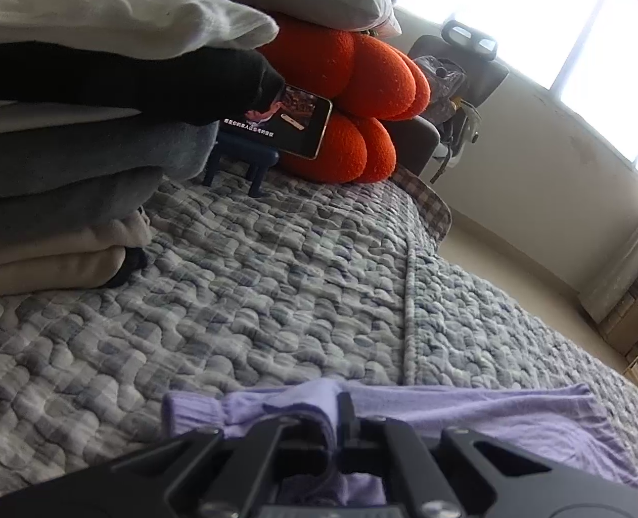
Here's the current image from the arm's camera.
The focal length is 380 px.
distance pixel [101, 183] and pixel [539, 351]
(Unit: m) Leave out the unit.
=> 0.423
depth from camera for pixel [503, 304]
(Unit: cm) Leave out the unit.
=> 39.2
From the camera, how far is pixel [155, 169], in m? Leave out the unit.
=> 0.194
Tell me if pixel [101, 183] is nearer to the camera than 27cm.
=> Yes.
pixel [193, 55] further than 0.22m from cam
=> No.
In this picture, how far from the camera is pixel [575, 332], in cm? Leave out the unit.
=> 183.2
